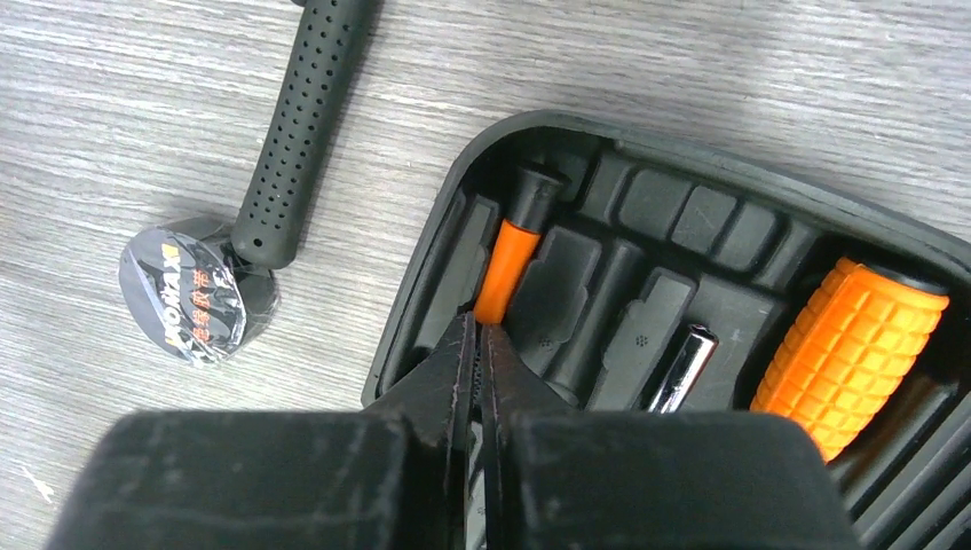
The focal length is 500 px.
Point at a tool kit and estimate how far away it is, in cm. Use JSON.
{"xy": [696, 285], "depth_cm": 12.5}
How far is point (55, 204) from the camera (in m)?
0.169
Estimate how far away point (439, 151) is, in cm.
13.9
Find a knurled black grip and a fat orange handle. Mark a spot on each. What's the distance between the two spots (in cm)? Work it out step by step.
Knurled black grip: at (338, 39), depth ~ 12.9 cm
Fat orange handle: at (868, 320), depth ~ 11.3 cm
Gap across the image ~ 14.6 cm
Depth gap = 12.9 - 11.3 = 1.6 cm
Total distance = sqrt(gap across the image**2 + depth gap**2) = sqrt(14.6**2 + 1.6**2) = 14.7 cm
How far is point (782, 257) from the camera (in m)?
0.122
